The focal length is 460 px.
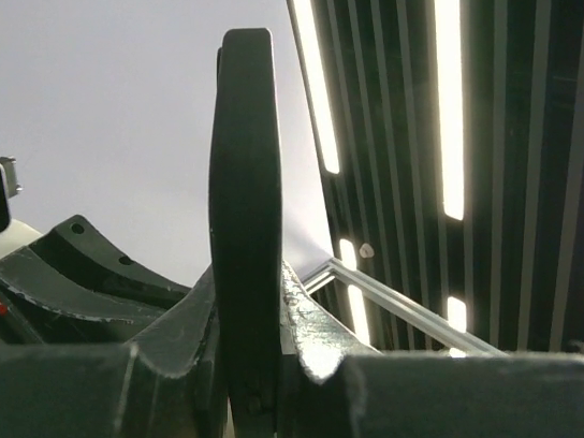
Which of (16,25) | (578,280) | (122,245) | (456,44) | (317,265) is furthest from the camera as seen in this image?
(578,280)

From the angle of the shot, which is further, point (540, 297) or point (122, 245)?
point (540, 297)

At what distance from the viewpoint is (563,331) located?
7.249 feet

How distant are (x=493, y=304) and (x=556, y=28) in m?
1.368

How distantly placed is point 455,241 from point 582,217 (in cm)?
70.2

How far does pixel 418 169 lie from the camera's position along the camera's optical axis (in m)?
2.458

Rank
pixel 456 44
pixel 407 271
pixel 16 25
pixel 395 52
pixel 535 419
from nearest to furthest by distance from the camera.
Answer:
pixel 535 419, pixel 16 25, pixel 456 44, pixel 395 52, pixel 407 271

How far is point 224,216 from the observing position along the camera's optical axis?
0.079 metres

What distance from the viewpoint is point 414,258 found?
2846 mm

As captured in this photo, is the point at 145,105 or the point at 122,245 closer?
the point at 145,105

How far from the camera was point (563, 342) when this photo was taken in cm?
224.4

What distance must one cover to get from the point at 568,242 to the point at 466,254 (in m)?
0.560

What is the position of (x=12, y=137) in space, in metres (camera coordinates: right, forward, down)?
(-0.407, 0.638, -0.118)

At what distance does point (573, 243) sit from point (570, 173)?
31.8 centimetres

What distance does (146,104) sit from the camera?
734 millimetres

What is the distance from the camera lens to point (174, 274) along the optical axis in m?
0.873

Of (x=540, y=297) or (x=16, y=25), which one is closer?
(x=16, y=25)

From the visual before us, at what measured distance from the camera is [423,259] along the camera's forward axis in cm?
275.5

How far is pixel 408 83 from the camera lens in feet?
7.301

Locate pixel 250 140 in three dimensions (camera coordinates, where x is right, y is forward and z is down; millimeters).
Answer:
(-7, 81, -14)

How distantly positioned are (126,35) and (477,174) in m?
1.855

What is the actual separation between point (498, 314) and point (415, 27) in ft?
4.876

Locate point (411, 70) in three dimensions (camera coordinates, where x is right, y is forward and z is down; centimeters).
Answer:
(55.5, 218.7, -69.7)
